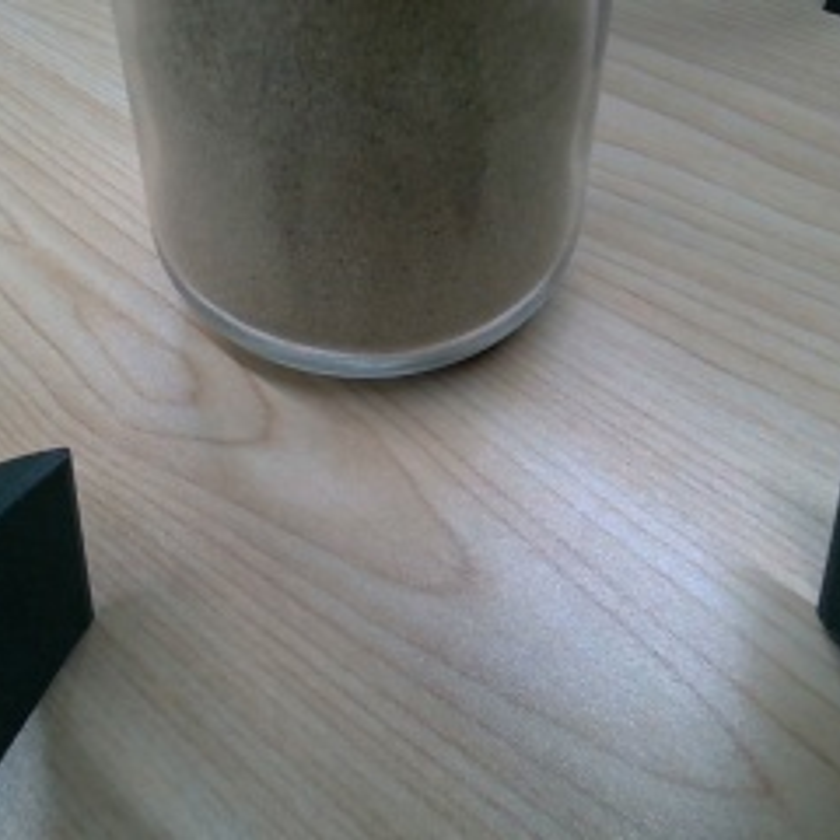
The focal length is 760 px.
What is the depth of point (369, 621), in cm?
8.5
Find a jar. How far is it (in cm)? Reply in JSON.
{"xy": [365, 180], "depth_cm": 7.5}
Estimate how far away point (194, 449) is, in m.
0.099
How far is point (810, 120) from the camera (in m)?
0.148
